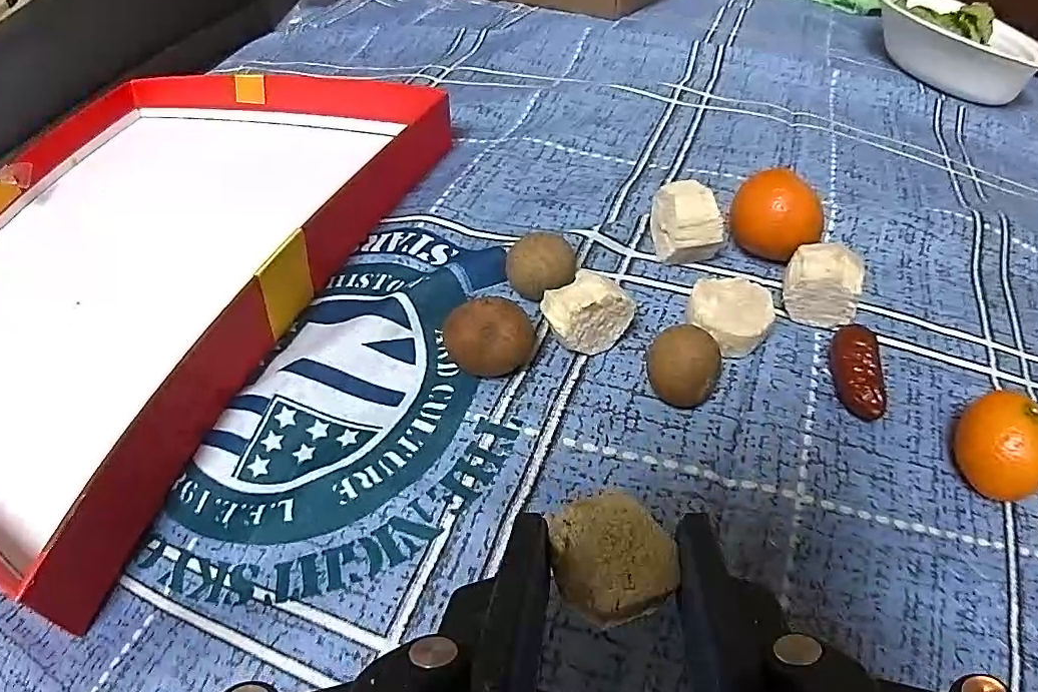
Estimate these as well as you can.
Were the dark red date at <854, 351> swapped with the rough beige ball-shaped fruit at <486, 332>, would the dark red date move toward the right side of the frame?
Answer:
No
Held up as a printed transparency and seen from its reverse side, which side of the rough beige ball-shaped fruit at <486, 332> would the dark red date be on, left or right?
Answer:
Left
